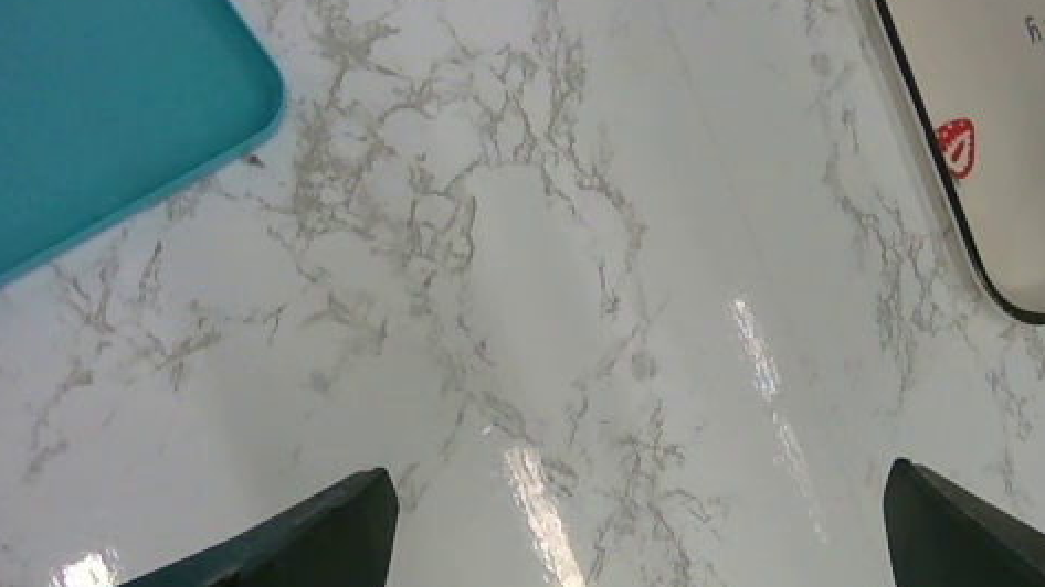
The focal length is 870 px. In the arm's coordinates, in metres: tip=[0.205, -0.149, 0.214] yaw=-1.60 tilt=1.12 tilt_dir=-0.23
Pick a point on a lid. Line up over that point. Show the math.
Lid: pixel (58, 65)
Where the gripper would land: (434, 521)
Error right in the image ≈ -0.142 m
Error up in the image ≈ 0.158 m
Image right, in the arm's axes = (cos(yaw), sin(yaw)) = (cos(-1.60), sin(-1.60)) = (-0.029, -1.000)
Image up, in the arm's axes = (-sin(yaw), cos(yaw)) = (1.000, -0.029)
Move = error right × image right + error up × image up = -0.142 × (-0.029, -1.000) + 0.158 × (1.000, -0.029) = (0.162, 0.137) m
Target = tip + move = (0.205, -0.149) + (0.162, 0.137) = (0.367, -0.012) m
Distance to move = √(0.162² + 0.137²) = 0.212 m
Lined up before the move (within 0.02 m)? 0.212 ≥ 0.02, so no
